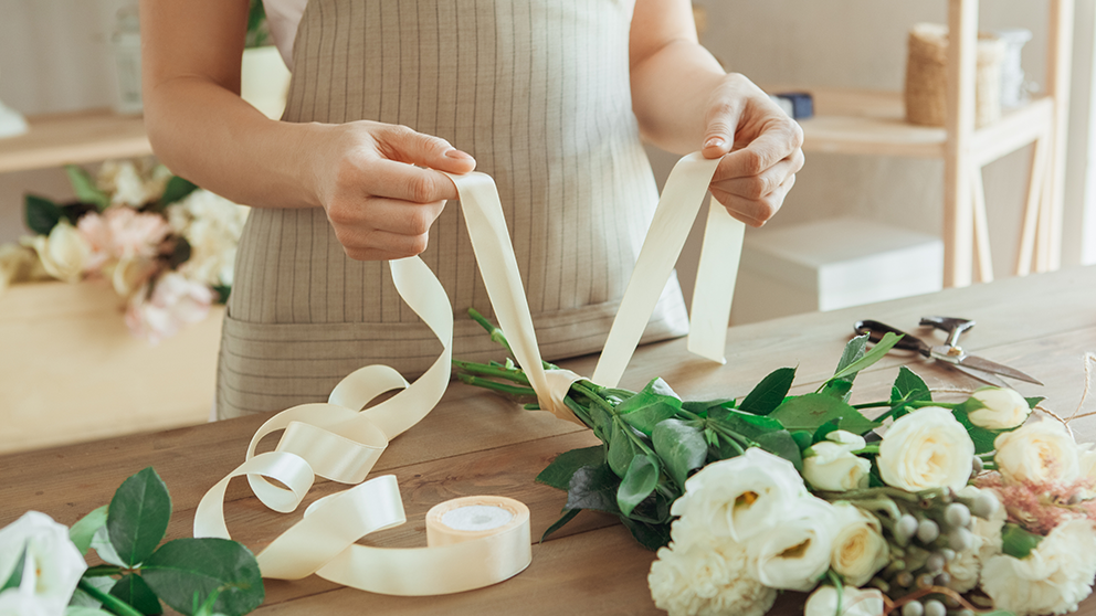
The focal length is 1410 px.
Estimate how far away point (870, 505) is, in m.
0.817
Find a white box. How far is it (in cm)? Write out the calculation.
Pixel: (832, 268)
Endpoints: (739, 279), (942, 253)
Apparent span = sqrt((942 - 739)**2 + (279 - 253)**2) = 205 px
Actual span ~ 32.8 cm
Distance from the camera = focal length * actual span / apparent span = 1410 * 32.8 / 205 = 225.6 cm
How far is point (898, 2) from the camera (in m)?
2.589
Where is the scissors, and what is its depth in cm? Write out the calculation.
Pixel: (947, 348)
Endpoints: (859, 321), (1042, 383)
Apparent span = sqrt((1042 - 859)**2 + (383 - 321)**2) = 193 px
Actual span ~ 16.0 cm
Distance from the camera = focal length * actual span / apparent span = 1410 * 16.0 / 193 = 116.9 cm
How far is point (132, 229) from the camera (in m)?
2.218
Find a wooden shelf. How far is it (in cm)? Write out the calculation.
Pixel: (904, 137)
Endpoints: (769, 91), (1036, 133)
Apparent span = sqrt((1036 - 769)**2 + (133 - 91)**2) = 270 px
Actual span ~ 43.5 cm
Distance from the camera = focal length * actual span / apparent span = 1410 * 43.5 / 270 = 227.2 cm
